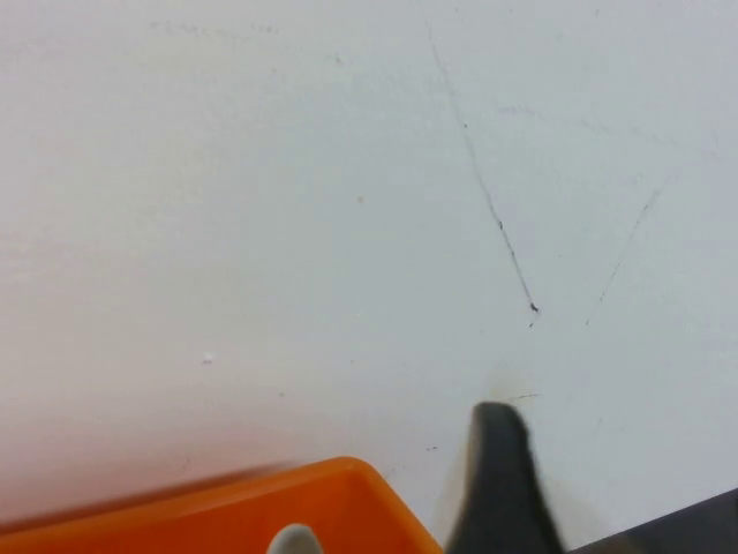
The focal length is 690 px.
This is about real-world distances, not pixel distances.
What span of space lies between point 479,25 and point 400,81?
3.2 centimetres

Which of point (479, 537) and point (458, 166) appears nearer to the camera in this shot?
point (479, 537)

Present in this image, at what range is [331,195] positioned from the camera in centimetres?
21.4

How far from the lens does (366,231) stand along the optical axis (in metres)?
0.226

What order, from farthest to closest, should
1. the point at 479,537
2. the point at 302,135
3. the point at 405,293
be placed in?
the point at 405,293, the point at 302,135, the point at 479,537

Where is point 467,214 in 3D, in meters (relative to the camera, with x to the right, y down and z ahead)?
(0.036, -0.025, 0.243)

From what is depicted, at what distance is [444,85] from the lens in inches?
8.69

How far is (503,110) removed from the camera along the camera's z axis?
234 millimetres

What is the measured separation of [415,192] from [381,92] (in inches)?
1.39

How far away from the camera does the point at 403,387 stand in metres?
0.256

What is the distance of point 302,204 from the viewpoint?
208 mm

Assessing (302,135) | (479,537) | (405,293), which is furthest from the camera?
(405,293)

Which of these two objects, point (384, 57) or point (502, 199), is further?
point (502, 199)

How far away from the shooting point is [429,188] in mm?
232

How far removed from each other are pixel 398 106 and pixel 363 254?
1.89 inches

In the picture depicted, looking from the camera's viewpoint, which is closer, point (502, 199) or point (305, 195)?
point (305, 195)

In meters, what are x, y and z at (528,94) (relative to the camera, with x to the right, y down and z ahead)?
(0.055, -0.065, 0.235)

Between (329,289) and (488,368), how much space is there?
0.085m

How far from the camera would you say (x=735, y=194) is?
1.024 ft

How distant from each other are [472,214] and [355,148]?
53 millimetres

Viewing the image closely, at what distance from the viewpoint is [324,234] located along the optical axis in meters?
0.218

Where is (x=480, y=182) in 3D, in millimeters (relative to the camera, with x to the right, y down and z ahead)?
(40, -36, 240)
